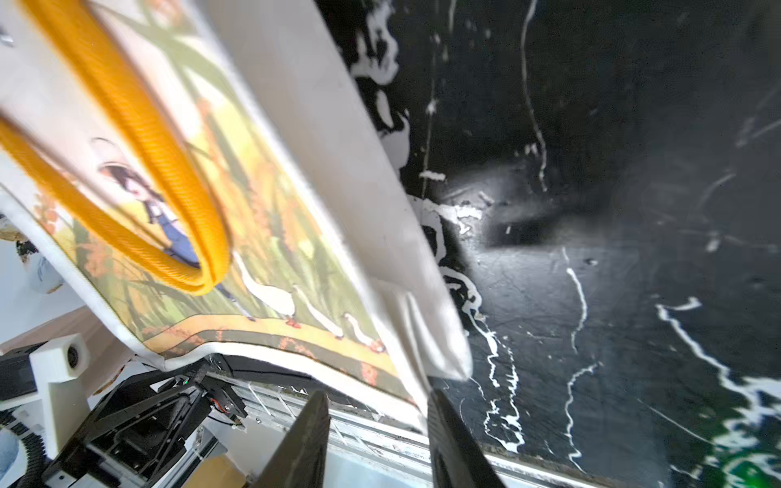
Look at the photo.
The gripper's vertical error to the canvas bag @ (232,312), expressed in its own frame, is 4.1 centimeters down.
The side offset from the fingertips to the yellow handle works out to 12.3 centimeters to the left.
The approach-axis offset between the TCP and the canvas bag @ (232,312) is 9.6 centimeters.
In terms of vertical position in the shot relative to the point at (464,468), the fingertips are further up.
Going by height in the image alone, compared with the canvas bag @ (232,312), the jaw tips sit lower.
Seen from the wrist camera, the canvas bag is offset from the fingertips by 10.9 centimeters to the left.
